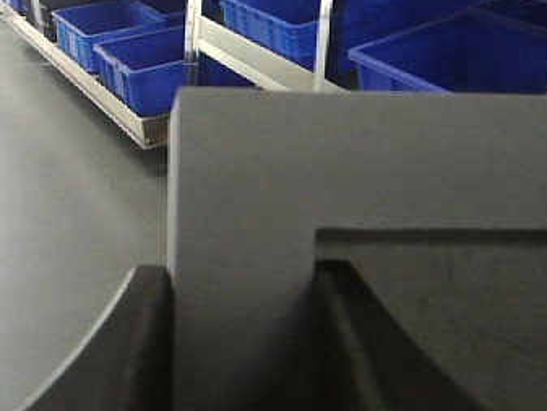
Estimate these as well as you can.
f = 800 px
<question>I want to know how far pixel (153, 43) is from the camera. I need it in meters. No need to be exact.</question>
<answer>The depth is 2.79 meters.</answer>
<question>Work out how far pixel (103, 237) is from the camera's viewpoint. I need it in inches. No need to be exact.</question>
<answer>89 inches from the camera.</answer>
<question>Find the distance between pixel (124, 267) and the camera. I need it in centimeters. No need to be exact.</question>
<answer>The camera is 212 centimeters from pixel (124, 267).</answer>
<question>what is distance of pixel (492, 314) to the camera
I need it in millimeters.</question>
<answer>Estimated at 135 millimeters.</answer>
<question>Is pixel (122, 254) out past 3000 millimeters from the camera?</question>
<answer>nope</answer>
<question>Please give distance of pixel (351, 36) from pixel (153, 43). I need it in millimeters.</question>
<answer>I get 1134 millimeters.</answer>
